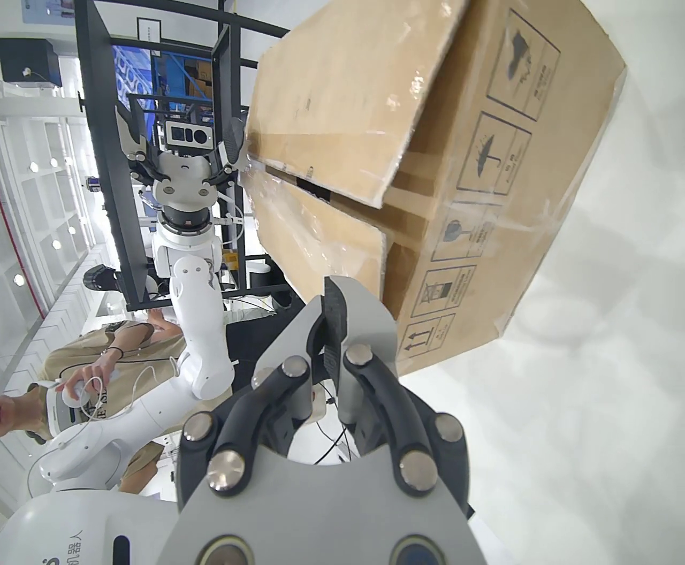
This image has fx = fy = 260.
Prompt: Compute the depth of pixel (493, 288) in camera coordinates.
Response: 198 mm

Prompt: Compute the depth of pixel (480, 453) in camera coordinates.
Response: 298 mm

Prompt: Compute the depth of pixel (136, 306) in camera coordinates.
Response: 762 mm

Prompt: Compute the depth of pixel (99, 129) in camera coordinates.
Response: 576 mm

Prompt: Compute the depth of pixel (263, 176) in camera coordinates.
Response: 297 mm

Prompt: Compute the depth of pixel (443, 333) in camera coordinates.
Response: 198 mm

